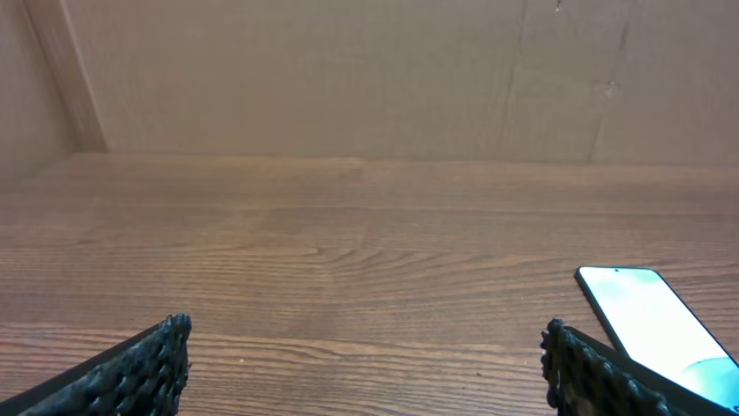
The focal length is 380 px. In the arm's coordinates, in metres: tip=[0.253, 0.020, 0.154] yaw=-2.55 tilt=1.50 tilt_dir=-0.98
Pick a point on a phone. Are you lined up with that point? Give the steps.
Phone: pixel (655, 331)
Going straight down, the gripper lands: below the picture
Offset right in the picture ≈ 0.230 m
Offset up in the picture ≈ 0.144 m
Picture right, in the arm's axes = (cos(yaw), sin(yaw)) = (cos(-2.55), sin(-2.55)) = (-0.830, -0.558)
Picture up, in the arm's axes = (-sin(yaw), cos(yaw)) = (0.558, -0.830)
Move = offset right · picture right + offset up · picture up = 0.230 · (-0.830, -0.558) + 0.144 · (0.558, -0.830) = (-0.111, -0.248) m
Target = tip + move = (0.253, 0.020) + (-0.111, -0.248) = (0.142, -0.228) m
Distance to move = √((-0.111)² + (-0.248)²) = 0.272 m
Lined up (within 0.02 m)? 0.272 ≥ 0.02, so no
